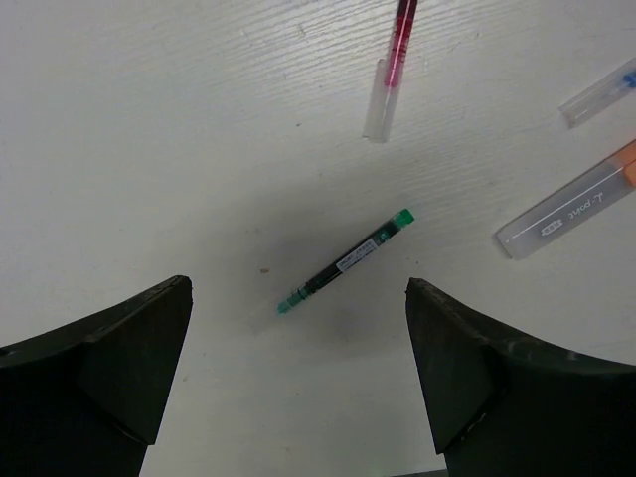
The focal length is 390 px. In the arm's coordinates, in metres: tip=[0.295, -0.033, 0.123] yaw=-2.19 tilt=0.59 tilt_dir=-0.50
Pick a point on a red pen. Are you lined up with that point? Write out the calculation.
Red pen: pixel (390, 69)
Spot straight below the gripper: (317, 216)
Offset right in the picture ≈ 0.041 m
Offset up in the picture ≈ 0.089 m
Picture right, in the arm's axes = (cos(yaw), sin(yaw)) = (cos(-2.19), sin(-2.19)) = (-0.580, -0.814)
Picture up, in the arm's axes = (-sin(yaw), cos(yaw)) = (0.814, -0.580)
Move = offset right × picture right + offset up × picture up = 0.041 × (-0.580, -0.814) + 0.089 × (0.814, -0.580) = (0.049, -0.085) m
Target = tip + move = (0.295, -0.033) + (0.049, -0.085) = (0.344, -0.118) m
Distance to move = √(0.049² + (-0.085)²) = 0.098 m
Lined up (within 0.02 m)? 0.098 ≥ 0.02, so no
